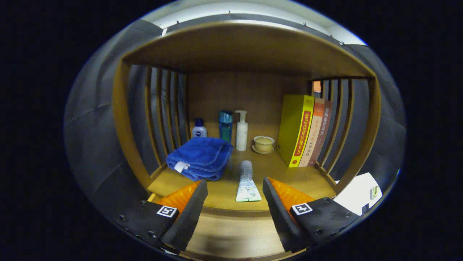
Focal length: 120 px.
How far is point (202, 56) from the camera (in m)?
0.251
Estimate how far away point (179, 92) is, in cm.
42.6
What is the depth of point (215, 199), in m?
0.247
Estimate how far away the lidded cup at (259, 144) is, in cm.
49.7
